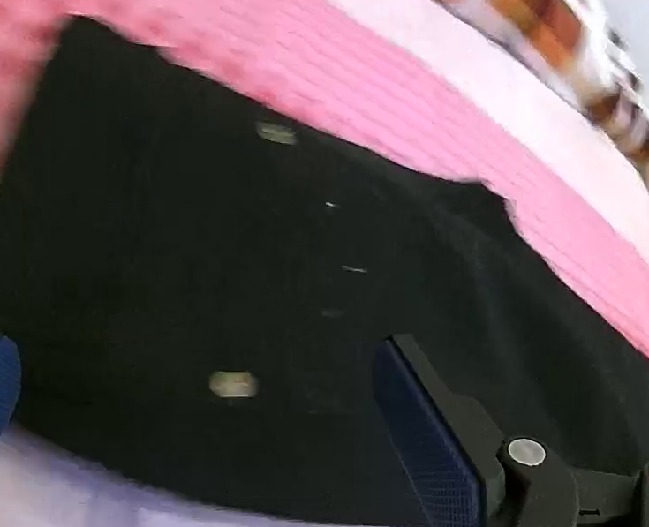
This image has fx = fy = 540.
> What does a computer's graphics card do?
It processes and renders the images that are shown on the screen.
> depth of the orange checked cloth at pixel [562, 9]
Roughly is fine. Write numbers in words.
Fifty-eight centimetres.
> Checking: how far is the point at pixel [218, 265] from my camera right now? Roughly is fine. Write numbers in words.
Twenty-one centimetres.
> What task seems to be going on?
The gripper may be about to handle the black fabric, perhaps to fold or move it, but the photo alone doesn't make the task certain.
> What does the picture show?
A black piece of fabric with a few small pale marks or pieces on it lies on pink and white bedding, with a blue-padded gripper in front and a checked cloth in the top right corner.
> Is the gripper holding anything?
The gripper's jaws look open and nothing can be seen held between them, though one is over or against the black fabric.
